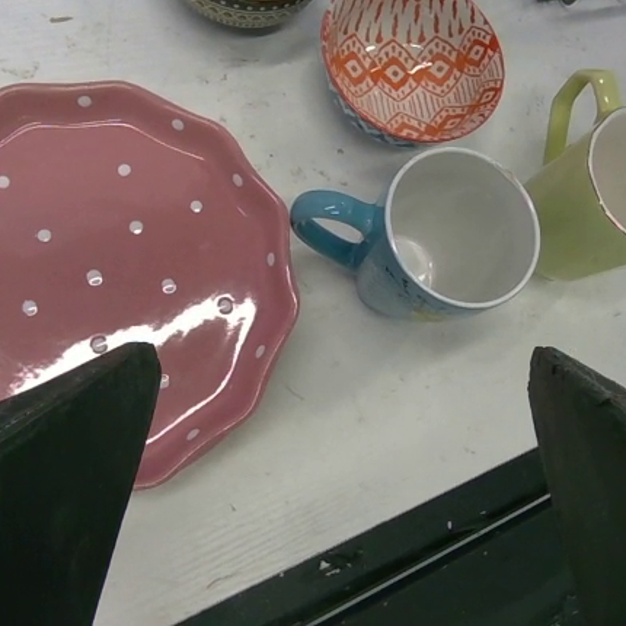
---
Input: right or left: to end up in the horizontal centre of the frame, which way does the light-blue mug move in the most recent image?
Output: left
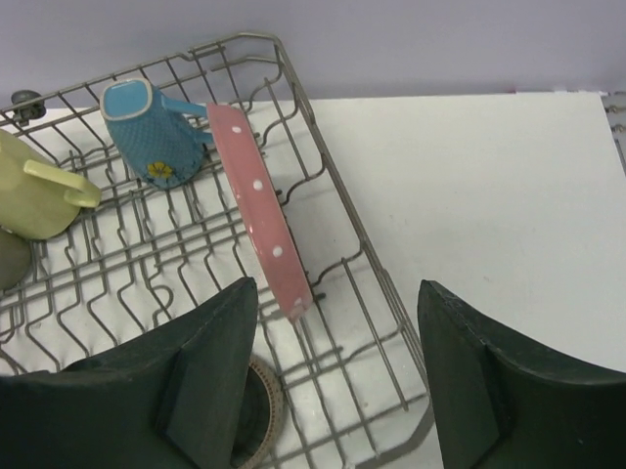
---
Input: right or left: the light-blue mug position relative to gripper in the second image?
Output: left
